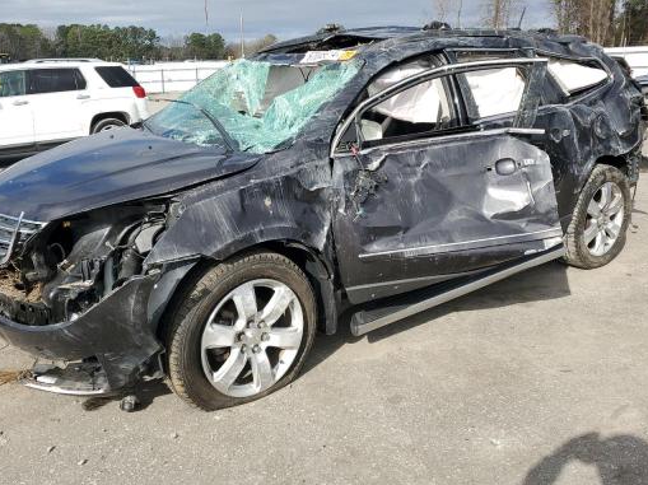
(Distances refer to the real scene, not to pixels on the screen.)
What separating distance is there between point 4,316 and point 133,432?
2.85ft

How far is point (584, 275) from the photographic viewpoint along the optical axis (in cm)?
511

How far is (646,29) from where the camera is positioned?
186 feet

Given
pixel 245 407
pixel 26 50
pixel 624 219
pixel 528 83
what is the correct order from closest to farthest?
1. pixel 245 407
2. pixel 528 83
3. pixel 624 219
4. pixel 26 50

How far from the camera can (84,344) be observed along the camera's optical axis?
2847 millimetres

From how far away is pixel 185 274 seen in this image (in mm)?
2905

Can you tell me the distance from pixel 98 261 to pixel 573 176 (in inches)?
134

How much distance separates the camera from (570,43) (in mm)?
5124

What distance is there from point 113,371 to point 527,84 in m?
3.23

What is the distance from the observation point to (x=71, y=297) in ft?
9.43

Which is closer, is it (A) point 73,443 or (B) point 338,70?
(A) point 73,443

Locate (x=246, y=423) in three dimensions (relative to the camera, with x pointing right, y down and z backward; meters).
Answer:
(-0.39, 0.91, -3.15)

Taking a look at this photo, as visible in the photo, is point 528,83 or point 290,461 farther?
point 528,83

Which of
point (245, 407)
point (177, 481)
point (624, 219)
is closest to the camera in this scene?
point (177, 481)

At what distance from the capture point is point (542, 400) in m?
3.31

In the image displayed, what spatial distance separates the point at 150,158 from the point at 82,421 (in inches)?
55.9

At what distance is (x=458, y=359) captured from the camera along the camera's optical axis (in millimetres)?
3757

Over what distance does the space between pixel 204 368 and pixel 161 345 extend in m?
0.27

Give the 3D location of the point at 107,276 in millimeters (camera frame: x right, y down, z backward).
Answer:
(-1016, 161, -2892)

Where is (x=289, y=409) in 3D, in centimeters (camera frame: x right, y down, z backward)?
(-18, 87, -327)

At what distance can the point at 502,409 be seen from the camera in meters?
3.24

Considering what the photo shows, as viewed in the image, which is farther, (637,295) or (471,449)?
(637,295)

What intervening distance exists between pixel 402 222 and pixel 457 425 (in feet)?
3.64
